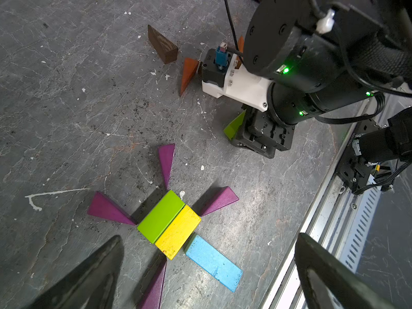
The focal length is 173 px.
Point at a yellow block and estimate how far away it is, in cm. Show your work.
Position in the image: (178, 232)
Edges: (169, 224), (187, 239)
Span in pixels = sqrt((187 - 169)^2 + (239 - 224)^2) = 23 px
Actual span: about 2.9 cm
Depth = focal length * actual span / span in pixels = 173 * 2.9 / 23 = 21.8 cm
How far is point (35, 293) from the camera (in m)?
0.196
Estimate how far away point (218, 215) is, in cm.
27.5
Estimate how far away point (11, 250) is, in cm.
19.9
